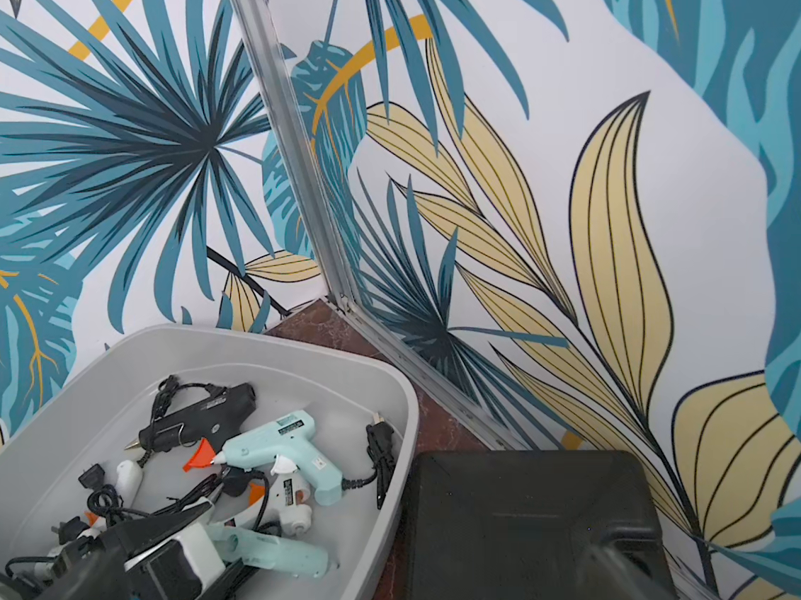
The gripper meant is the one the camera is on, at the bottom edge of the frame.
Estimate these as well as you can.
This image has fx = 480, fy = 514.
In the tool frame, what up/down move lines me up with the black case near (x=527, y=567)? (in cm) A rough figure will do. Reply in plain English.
The gripper's vertical error to the black case near (x=527, y=567), expressed in its own frame, is 23 centimetres down.
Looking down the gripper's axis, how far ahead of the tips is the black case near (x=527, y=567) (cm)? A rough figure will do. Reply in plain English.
Counting only the direction the gripper points, the black case near (x=527, y=567) is ahead of the jaw tips by 17 centimetres.
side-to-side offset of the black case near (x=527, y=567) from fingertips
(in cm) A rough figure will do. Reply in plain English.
In the left-right direction, the black case near (x=527, y=567) is displaced from the claw by 13 centimetres to the right.
